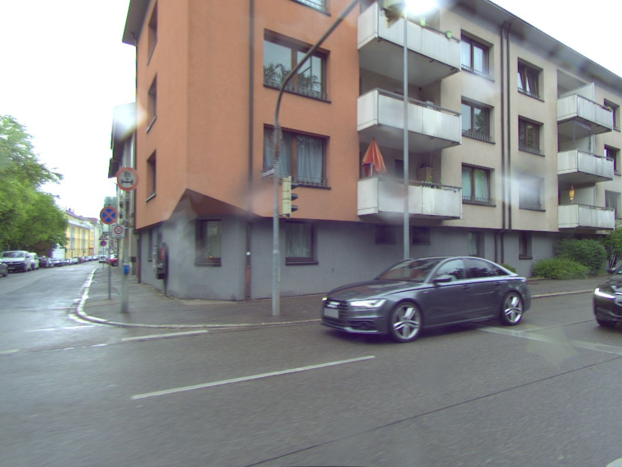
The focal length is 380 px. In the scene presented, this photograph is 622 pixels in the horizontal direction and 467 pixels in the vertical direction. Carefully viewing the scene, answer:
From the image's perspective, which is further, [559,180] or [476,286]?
[559,180]

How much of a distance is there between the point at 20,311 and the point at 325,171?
30.0ft

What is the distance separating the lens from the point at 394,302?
6356 millimetres

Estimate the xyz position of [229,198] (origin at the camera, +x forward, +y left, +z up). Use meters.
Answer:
(10.82, 2.26, 0.94)

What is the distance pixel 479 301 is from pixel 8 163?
36.9m

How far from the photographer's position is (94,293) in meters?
14.0

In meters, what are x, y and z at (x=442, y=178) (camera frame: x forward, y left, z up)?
(15.42, -5.39, 2.18)

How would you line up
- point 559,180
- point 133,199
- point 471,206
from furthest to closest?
point 559,180
point 133,199
point 471,206

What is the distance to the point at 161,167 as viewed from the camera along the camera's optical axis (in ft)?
42.1

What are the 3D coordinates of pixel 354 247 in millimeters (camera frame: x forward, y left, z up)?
(13483, -1536, -481)

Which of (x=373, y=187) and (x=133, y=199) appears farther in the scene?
(x=133, y=199)

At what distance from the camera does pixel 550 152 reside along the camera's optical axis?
19913mm

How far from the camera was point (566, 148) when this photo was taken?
19525 mm

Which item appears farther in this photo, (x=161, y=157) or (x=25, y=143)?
(x=25, y=143)

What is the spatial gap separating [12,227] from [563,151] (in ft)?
189

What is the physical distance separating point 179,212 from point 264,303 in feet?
12.4

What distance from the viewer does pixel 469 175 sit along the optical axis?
16.8 m

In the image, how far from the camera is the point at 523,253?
19238 mm

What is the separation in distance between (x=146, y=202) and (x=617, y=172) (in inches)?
1106

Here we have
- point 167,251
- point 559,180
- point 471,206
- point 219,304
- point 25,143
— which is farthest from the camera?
point 25,143

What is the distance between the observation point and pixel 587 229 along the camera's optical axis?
71.8 feet

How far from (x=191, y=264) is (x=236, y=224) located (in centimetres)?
187

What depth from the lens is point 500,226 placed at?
17384 millimetres
